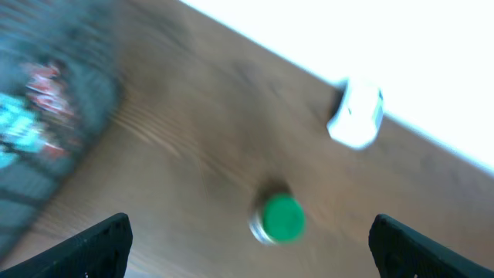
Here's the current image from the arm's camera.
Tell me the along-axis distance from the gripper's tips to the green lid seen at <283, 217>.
About 216 mm.
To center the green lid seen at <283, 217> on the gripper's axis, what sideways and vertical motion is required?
You'd move 52 mm to the right and 199 mm down.
